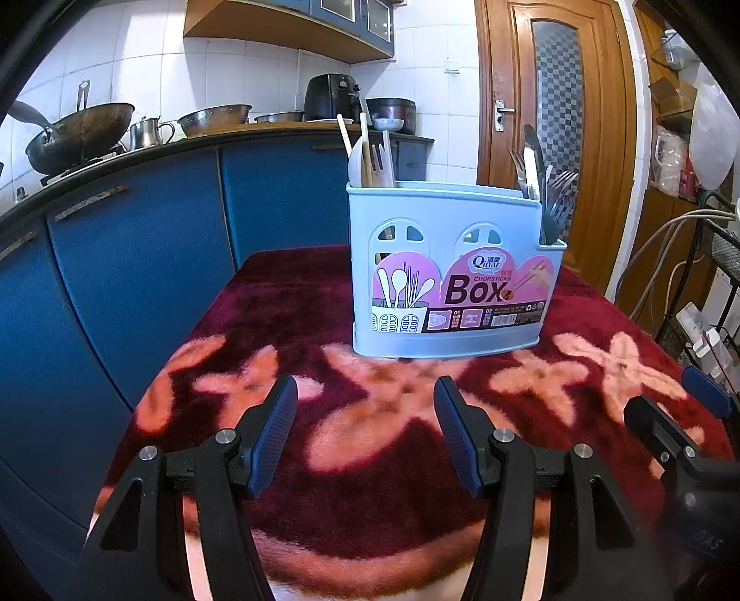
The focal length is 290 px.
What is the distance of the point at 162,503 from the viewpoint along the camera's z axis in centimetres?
4.5

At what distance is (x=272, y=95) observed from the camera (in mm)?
985

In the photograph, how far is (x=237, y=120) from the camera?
0.586 meters

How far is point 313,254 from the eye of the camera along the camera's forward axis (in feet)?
1.497

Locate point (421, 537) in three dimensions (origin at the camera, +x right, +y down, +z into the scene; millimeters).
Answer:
(26, 117, 108)

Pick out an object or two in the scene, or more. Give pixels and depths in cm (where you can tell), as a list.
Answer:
- red flowered table cover (287, 319): 29.3 cm
- wok (79, 134)
- light blue utensil box (451, 273): 20.1 cm
- white spoon (355, 167): 19.0 cm

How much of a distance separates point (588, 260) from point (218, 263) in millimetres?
1673

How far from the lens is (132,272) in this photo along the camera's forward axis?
15.16 inches

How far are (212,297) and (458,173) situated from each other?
137.7cm

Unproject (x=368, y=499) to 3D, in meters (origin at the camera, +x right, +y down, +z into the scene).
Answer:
(0.000, 0.104, 0.129)

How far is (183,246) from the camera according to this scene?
18.62 inches

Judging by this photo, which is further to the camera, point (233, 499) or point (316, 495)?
point (316, 495)

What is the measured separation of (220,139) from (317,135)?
0.326 metres

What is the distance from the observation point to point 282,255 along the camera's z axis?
461 millimetres

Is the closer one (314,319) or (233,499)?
(233,499)

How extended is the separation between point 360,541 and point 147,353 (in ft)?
1.846

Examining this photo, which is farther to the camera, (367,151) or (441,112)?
(441,112)

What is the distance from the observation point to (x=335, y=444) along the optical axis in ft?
0.529
